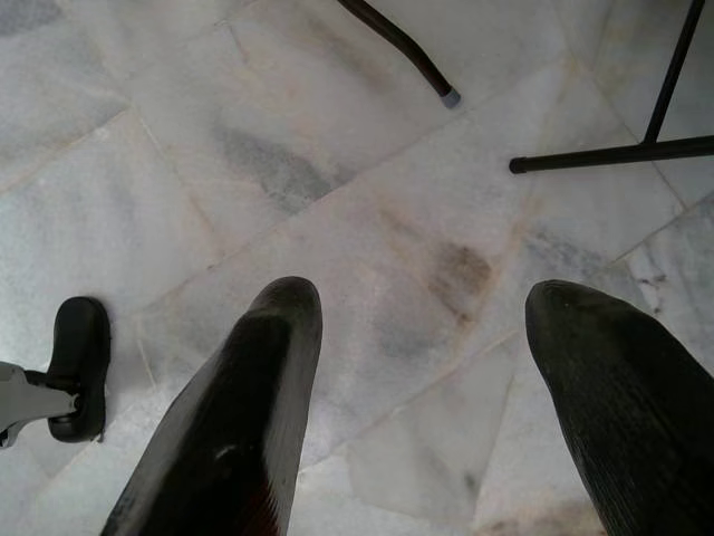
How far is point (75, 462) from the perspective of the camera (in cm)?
62.6

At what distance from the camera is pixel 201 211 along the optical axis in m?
0.671

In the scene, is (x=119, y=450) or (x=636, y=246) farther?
(x=636, y=246)

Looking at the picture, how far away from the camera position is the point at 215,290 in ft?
2.163

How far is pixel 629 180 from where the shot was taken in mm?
716

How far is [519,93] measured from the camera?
71.7cm

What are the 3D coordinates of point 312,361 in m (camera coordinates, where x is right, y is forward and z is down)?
(-0.009, 0.091, 0.020)

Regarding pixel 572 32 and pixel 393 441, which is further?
pixel 572 32

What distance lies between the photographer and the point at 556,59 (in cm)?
72.9

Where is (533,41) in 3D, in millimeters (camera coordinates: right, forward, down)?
(286, 730, -364)

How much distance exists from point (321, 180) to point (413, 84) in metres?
0.214

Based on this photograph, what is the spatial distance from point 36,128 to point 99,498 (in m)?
0.551

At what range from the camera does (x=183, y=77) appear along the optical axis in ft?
2.273

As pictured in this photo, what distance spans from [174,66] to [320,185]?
0.978 ft

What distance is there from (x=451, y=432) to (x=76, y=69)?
795mm

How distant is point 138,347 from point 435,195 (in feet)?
1.623

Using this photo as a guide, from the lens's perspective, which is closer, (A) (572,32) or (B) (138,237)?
(B) (138,237)

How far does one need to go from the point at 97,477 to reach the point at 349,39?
0.751 metres

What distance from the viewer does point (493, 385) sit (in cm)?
66.8

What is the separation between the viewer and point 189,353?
648mm

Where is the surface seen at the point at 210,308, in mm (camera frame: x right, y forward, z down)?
(-219, 656, 66)
